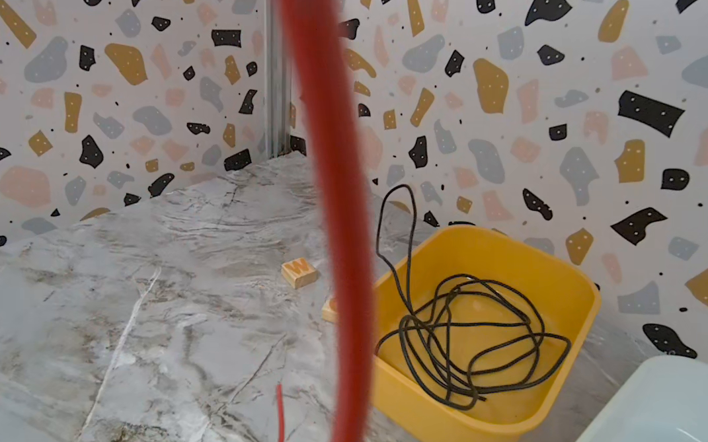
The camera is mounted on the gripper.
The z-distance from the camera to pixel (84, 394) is 34.7 cm.
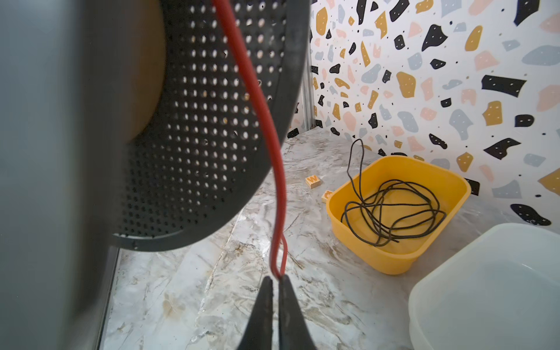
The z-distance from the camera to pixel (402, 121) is 49.8 cm.
